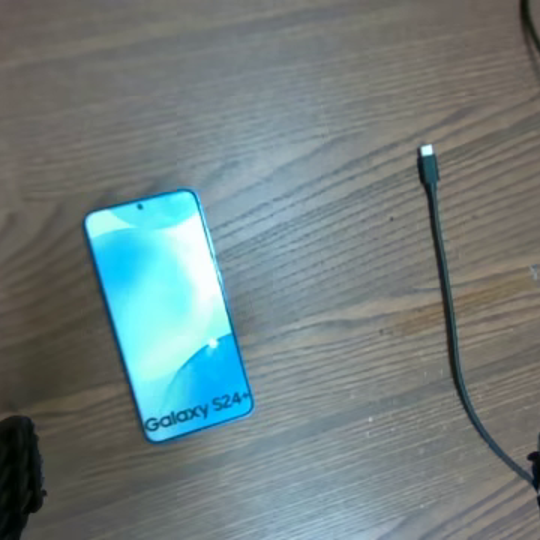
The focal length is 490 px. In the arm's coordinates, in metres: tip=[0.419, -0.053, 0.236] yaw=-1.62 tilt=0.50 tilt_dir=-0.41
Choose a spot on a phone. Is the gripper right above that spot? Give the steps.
Phone: pixel (147, 234)
Going straight down, the gripper lands at: (205, 324)
Error right in the picture ≈ -0.038 m
Error up in the picture ≈ 0.058 m
Picture right, in the arm's axes = (cos(yaw), sin(yaw)) = (cos(-1.62), sin(-1.62)) = (-0.049, -0.999)
Picture up, in the arm's axes = (-sin(yaw), cos(yaw)) = (0.999, -0.049)
Move = error right · picture right + error up · picture up = -0.038 · (-0.049, -0.999) + 0.058 · (0.999, -0.049) = (0.060, 0.035) m
Target = tip + move = (0.419, -0.053) + (0.060, 0.035) = (0.479, -0.018) m
Distance to move = √(0.060² + 0.035²) = 0.069 m
Lined up (within 0.02 m)? 0.069 ≥ 0.02, so no
